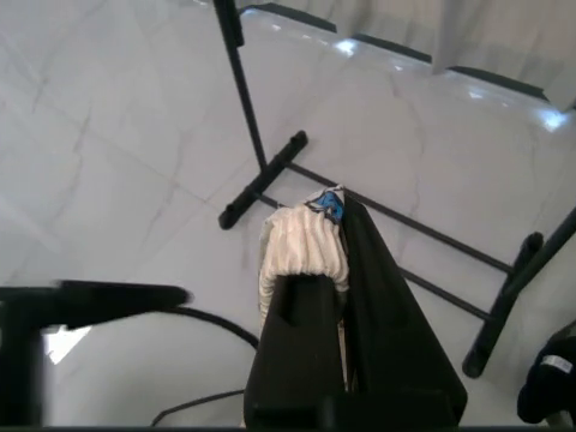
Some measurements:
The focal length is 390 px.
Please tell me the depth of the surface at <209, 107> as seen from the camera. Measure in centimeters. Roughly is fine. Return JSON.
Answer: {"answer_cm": 140}
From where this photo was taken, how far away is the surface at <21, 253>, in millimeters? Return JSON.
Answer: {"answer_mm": 1135}
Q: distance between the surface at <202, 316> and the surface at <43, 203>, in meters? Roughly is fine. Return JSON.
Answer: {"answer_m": 0.68}
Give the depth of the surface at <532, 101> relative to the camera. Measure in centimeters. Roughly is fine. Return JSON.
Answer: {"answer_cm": 123}
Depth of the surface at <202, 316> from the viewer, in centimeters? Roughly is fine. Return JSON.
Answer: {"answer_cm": 96}
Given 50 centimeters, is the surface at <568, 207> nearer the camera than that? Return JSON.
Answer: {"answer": false}
